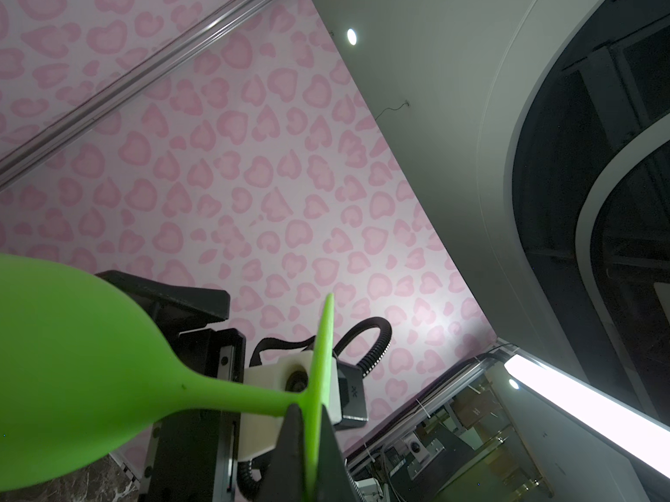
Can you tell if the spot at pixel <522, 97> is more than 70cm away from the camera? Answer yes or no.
yes
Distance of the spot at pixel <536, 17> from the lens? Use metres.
1.375
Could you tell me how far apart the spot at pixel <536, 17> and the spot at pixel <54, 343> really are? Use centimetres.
188.4
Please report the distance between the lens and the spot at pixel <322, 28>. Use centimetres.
68.0
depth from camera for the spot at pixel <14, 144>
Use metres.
0.525
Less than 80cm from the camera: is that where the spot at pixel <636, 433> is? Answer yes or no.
yes
